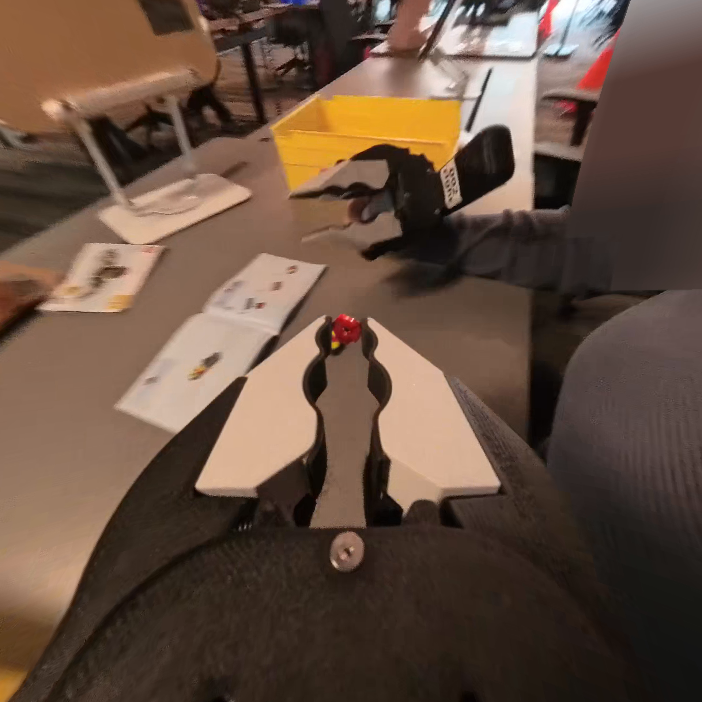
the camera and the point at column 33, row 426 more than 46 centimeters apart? no
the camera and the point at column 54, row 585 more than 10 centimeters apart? yes
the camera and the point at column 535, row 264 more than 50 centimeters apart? no
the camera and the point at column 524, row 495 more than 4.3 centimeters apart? yes
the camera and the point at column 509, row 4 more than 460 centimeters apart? no
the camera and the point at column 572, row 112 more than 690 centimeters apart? no
